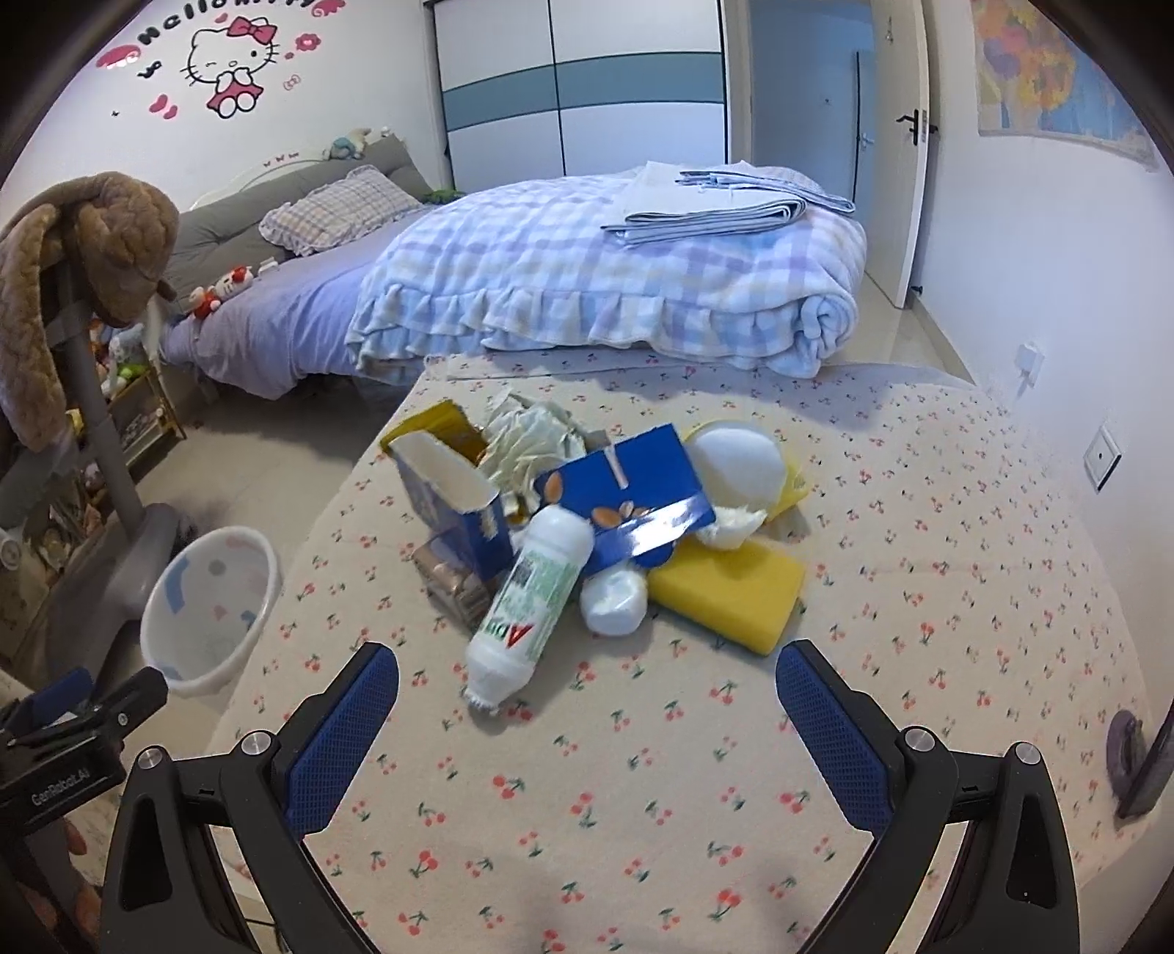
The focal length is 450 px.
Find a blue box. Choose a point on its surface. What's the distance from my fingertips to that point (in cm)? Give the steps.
Where the fingertips would meet: pixel (594, 641), depth ≈ 12.9 cm
Blue box: pixel (637, 488), depth ≈ 27.3 cm
Ahead = object depth - fingertip depth = 27.3 - 12.9 = 14.4 cm
Right of the fingertips ≈ 2.7 cm
Down from the fingertips ≈ -5.3 cm
Total distance = sqrt(ahead^2 + right^2 + down^2) = sqrt(14.4^2 + 2.7^2 + (-5.3)^2) = 15.6 cm
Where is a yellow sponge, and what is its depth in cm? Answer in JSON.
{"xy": [743, 591], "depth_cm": 24.8}
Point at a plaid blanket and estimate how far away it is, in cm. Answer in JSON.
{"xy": [519, 266], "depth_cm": 46.7}
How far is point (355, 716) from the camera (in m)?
0.082
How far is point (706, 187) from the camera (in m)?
0.412
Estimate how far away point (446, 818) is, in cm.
19.1
